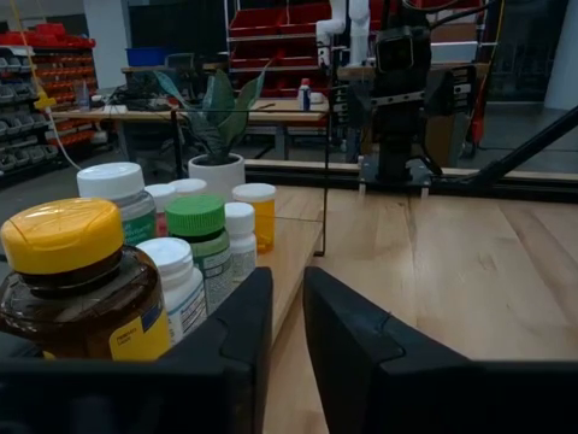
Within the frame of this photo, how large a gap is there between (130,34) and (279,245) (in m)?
4.806

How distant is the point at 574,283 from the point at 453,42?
87.23 inches

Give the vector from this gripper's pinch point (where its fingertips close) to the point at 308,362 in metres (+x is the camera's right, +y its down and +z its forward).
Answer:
(0.015, 0.103, 0.220)

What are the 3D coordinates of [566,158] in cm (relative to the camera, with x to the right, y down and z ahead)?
(225.8, -47.6, 334.8)

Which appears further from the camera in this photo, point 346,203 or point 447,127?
point 447,127

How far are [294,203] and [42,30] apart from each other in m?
4.196

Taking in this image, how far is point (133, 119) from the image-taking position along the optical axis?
7.614 feet

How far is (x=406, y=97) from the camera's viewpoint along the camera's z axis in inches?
21.52

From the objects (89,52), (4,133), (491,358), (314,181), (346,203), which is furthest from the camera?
(89,52)

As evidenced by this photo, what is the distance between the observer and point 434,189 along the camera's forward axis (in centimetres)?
71.9

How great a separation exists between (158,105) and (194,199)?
99.87 inches

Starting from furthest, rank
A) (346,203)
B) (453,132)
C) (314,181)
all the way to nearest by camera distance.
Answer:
(453,132)
(314,181)
(346,203)

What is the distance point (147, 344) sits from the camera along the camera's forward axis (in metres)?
0.168

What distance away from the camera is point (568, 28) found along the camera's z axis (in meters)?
3.938

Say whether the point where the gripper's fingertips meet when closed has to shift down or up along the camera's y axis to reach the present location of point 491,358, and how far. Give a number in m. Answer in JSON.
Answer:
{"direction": "down", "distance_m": 0.101}

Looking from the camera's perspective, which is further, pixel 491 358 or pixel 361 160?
pixel 361 160

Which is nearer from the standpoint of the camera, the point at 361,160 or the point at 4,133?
the point at 361,160

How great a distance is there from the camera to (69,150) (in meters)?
3.864

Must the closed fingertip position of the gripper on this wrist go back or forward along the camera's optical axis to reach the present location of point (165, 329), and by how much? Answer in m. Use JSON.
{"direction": "forward", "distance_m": 0.075}

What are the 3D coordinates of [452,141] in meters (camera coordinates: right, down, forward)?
(0.964, -0.447, 2.397)

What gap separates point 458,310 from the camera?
40.6cm

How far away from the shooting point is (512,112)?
4596 millimetres

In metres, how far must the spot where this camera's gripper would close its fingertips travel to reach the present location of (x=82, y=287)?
0.099

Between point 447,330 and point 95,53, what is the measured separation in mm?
5168

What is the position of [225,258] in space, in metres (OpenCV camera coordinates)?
(-0.048, 0.031, 0.292)

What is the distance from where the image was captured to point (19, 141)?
374.3 centimetres

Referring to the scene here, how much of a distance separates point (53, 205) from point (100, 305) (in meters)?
0.052
